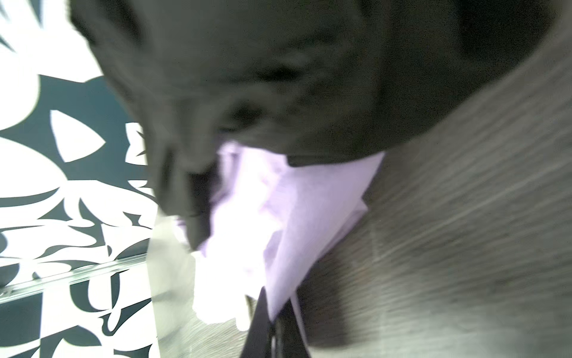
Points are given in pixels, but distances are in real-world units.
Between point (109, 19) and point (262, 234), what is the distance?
0.112 metres

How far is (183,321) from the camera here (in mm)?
402

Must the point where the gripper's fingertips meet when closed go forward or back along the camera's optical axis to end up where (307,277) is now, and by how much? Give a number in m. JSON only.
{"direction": "forward", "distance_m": 0.037}

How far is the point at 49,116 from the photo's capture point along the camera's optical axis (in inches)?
12.55

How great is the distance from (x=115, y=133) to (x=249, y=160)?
40.4 cm

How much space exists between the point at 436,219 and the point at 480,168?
2.2 cm

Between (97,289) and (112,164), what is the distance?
1.861 feet

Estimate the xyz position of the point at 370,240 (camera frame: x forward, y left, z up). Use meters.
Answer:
(0.099, -0.048, -0.028)

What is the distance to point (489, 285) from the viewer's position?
0.070m

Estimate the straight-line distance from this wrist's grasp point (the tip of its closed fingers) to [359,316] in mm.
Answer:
50

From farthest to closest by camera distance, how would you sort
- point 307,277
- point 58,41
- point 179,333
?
point 179,333 → point 58,41 → point 307,277

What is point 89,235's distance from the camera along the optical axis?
0.589 m

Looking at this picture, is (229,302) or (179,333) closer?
(229,302)

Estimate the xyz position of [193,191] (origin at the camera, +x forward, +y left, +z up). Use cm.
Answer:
(10.1, 4.0, -0.5)

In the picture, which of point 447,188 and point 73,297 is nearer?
point 447,188

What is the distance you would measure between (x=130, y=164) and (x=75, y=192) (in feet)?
0.466

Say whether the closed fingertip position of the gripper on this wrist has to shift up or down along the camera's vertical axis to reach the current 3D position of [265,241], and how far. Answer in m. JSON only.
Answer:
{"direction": "up", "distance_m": 0.020}

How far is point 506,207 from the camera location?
0.066 m

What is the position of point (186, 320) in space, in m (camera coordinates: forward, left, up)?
(0.381, 0.165, -0.250)

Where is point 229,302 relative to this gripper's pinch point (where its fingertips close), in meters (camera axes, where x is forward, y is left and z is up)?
(0.096, 0.040, -0.058)

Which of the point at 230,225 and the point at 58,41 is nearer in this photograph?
the point at 230,225

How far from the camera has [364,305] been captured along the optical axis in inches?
4.03

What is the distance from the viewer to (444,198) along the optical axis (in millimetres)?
78

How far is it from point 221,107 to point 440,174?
0.085 meters

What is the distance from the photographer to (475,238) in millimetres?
72

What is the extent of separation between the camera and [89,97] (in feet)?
1.050

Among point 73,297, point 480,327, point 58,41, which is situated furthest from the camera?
point 73,297
